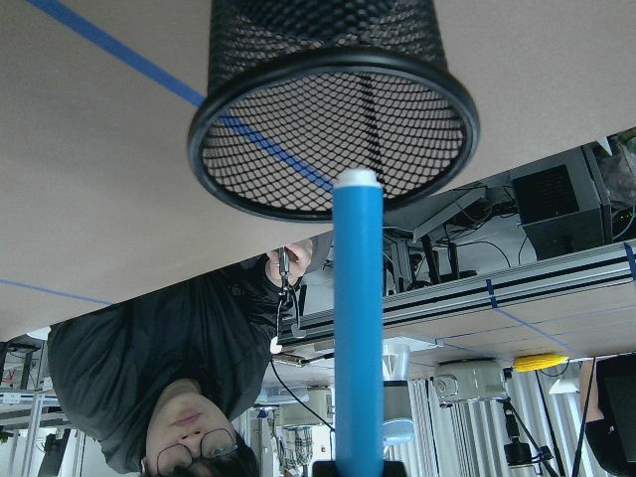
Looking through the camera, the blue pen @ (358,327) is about 12.7 centimeters away.
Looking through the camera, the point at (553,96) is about 27.3 centimeters away.
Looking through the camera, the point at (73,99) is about 25.2 centimeters away.
